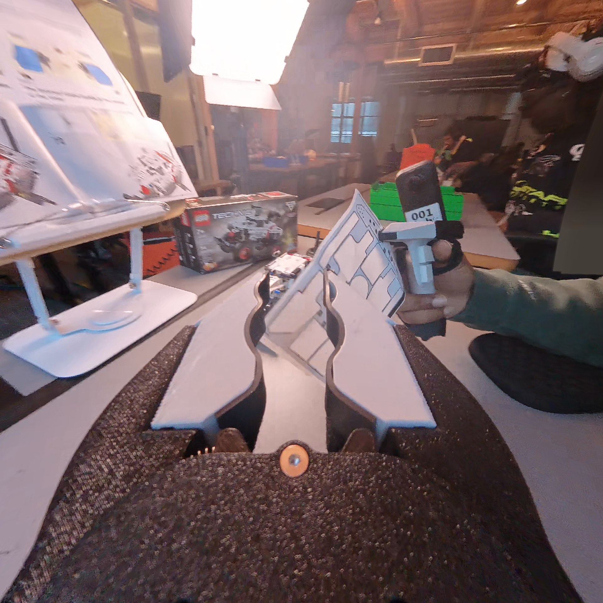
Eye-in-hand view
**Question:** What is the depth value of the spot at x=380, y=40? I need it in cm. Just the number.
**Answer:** 432.8

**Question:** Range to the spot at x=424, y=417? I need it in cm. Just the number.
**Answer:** 6.5

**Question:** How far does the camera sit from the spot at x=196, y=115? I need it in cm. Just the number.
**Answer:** 412.4

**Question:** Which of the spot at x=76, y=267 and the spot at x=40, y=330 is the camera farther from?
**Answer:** spot at x=76, y=267

